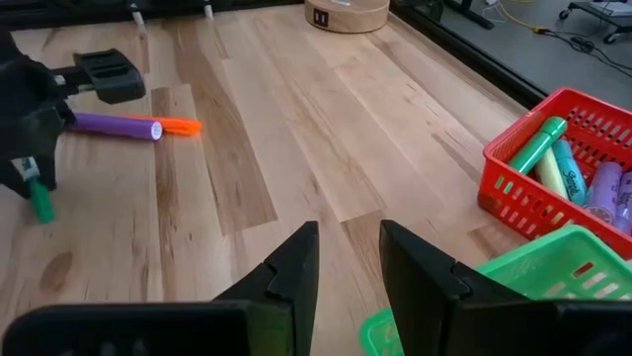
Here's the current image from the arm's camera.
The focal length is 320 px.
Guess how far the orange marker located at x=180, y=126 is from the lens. 12.3 in
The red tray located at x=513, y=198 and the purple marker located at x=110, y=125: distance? 13.9 in
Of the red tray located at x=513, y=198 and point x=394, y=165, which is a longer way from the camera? point x=394, y=165
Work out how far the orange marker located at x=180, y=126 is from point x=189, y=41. 8.4 in
